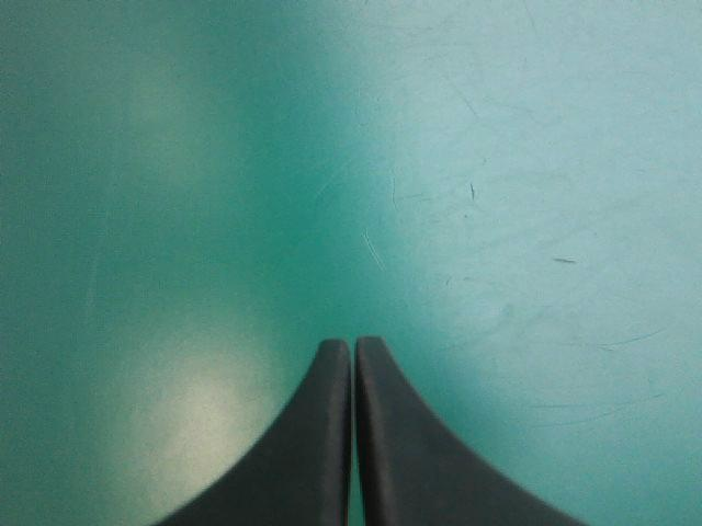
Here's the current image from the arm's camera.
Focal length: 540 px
[INFO] pixel column 508, row 33 distance to camera (inches): 10.2
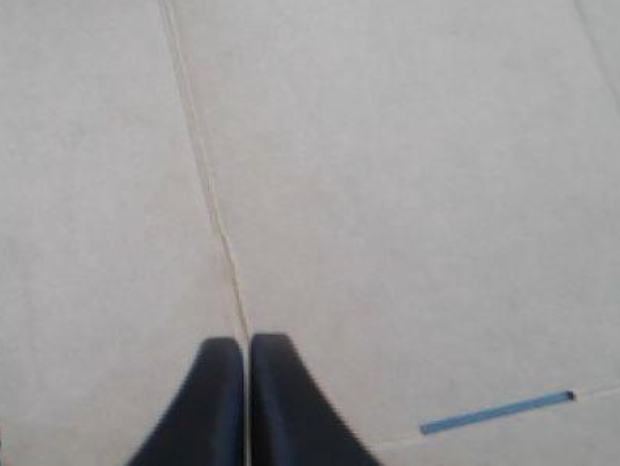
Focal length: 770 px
[INFO] pixel column 459, row 465 distance to camera (inches): 11.4
